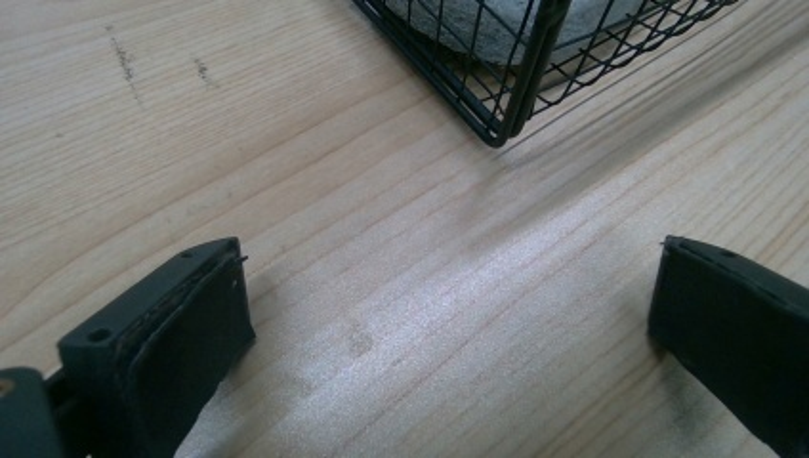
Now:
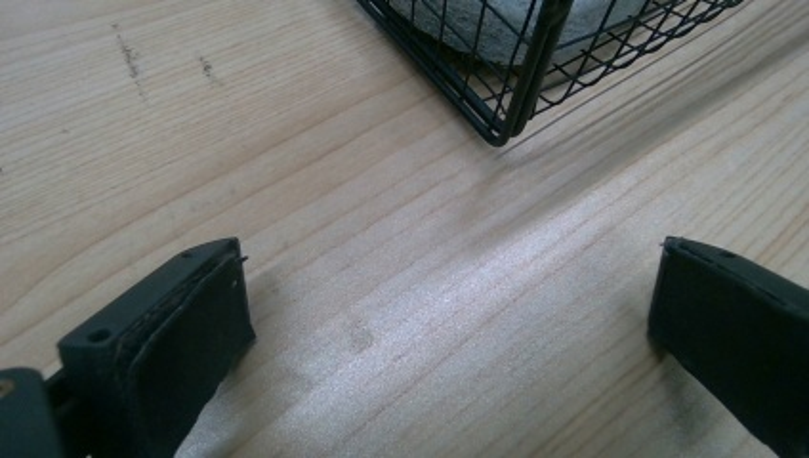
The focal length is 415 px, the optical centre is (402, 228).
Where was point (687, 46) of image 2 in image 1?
[685, 44]
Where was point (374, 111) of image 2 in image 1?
[372, 112]
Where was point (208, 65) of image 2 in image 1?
[204, 67]
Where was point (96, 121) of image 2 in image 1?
[91, 124]
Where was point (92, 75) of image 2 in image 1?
[86, 78]
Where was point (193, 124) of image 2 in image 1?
[189, 127]
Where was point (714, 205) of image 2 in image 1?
[713, 204]
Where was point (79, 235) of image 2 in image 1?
[75, 241]
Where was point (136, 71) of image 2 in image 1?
[131, 74]
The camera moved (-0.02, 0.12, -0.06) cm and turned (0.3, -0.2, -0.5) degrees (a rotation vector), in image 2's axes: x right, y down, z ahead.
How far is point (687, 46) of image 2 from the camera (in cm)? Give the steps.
In image 1: (685, 44)
Lens distortion: small
Corrected for the turn = (685, 44) rotated by (-0.3, 0.2, 0.5) degrees = (688, 49)
Parallax in y = 49 - 46 = 3 px, too small to triangulate
Depth: about 14.0 cm
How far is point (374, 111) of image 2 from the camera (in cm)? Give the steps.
In image 1: (372, 112)
Lens distortion: small
Corrected for the turn = (372, 112) rotated by (-0.3, 0.2, 0.5) degrees = (375, 114)
Parallax in y = 114 - 111 = 3 px, too small to triangulate
Depth: about 12.8 cm
